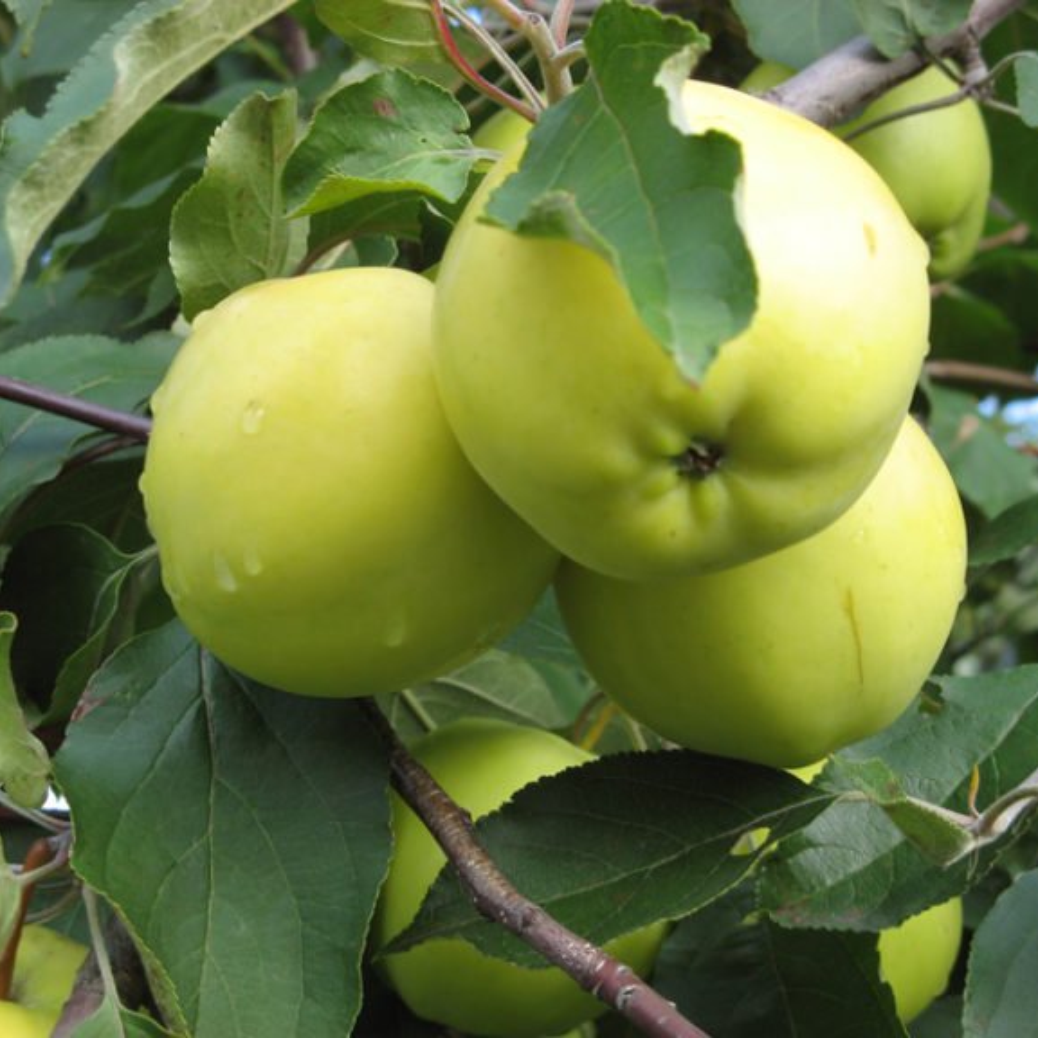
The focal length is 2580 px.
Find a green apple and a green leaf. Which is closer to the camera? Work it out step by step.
Green apple: pixel (635, 402), depth ~ 33.9 cm
Green leaf: pixel (620, 844), depth ~ 42.0 cm
Compare the depths: 33.9 < 42.0
Closer to the camera: green apple
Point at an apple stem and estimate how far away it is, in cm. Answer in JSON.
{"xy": [33, 874], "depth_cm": 41.4}
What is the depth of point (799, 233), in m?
0.341
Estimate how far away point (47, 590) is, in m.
0.471
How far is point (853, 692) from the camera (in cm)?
39.8
